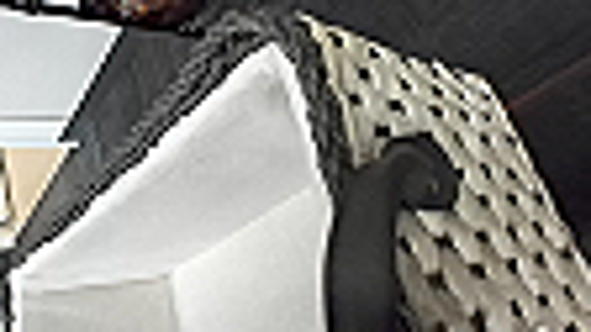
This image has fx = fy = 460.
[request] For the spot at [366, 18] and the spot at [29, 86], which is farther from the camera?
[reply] The spot at [29, 86]
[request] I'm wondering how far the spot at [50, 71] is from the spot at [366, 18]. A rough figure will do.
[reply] About 1.2 m
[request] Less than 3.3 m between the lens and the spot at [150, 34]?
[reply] Yep
